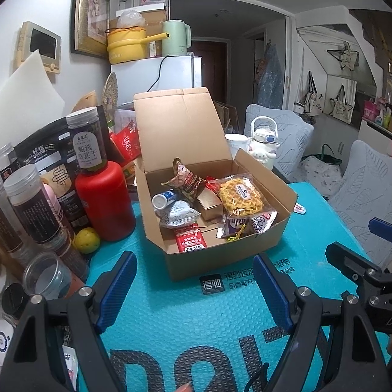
Input: Checking: how far is the teal table seen at 163,316 from my camera right now (centimetres)? A rough figure will do. Say it as you would aloud.
Output: Twenty-four centimetres
Input: What's the camera's distance to pixel 322,119 (centimetres)? A rough figure will do. Say it as you would aloud.
Output: One hundred seventy-seven centimetres
Input: Given 100 centimetres, is pixel 266,144 nearer the camera than that?
Output: Yes
Input: How far back from the lens is pixel 337,189 (centimetres)? A rough figure will do. Say it as you would aloud.
Output: Sixty-two centimetres
Input: How far is the teal table seen at 163,316 to pixel 266,144 (centimetres)? A rough figure will do. Say it as you would aloud.
Output: Fifty-five centimetres
Input: Distance of pixel 317,117 from camera < 74 centimetres?
Output: No
Input: Compute the norm of the vector from pixel 47,168 to pixel 300,108. (in centimetres) A rough figure will do. Say it as you would aloud.
Output: Two hundred twenty centimetres
Input: For pixel 300,108 and pixel 47,168, which is farther from the camera?
Output: Pixel 300,108
